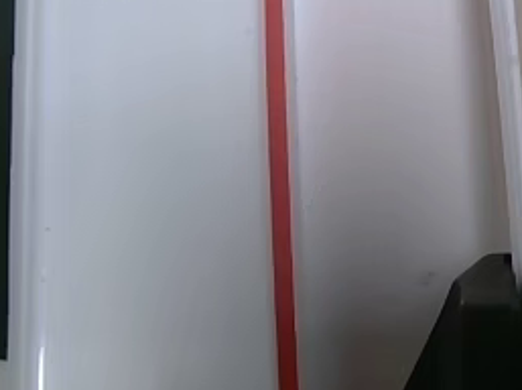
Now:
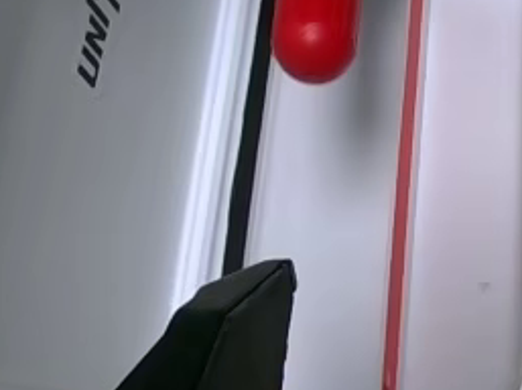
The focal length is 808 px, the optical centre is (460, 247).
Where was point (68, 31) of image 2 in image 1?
out of view
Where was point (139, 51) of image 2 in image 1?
out of view
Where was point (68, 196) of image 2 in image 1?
out of view
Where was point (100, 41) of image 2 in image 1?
out of view
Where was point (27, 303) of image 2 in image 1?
out of view
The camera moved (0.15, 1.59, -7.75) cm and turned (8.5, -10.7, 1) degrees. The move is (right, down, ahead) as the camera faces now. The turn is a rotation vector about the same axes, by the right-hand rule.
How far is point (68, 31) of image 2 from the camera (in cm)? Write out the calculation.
In image 1: out of view, so can't triangulate
Depth by eye: about 17.7 cm
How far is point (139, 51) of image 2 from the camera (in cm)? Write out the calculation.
In image 1: out of view, so can't triangulate
Depth by eye: about 20.1 cm
